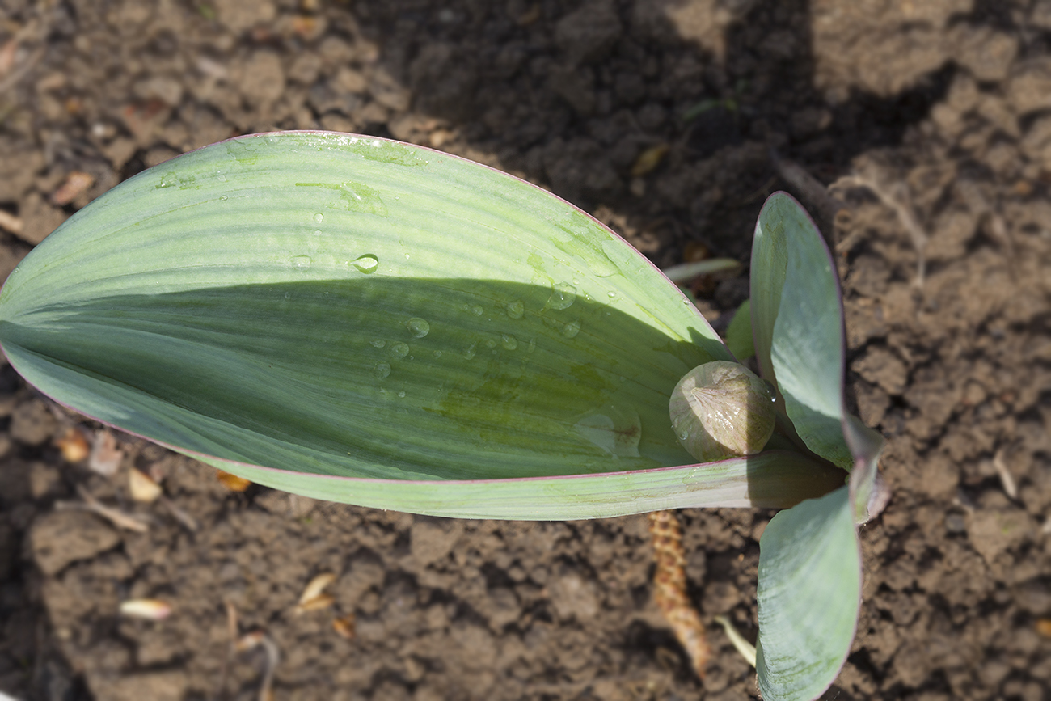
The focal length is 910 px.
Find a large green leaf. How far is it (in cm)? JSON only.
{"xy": [799, 325], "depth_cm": 17.8}
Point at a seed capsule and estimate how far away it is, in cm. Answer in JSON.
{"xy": [721, 411], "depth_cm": 20.1}
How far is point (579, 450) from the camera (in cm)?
21.5
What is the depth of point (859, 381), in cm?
29.3
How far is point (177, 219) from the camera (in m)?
0.21
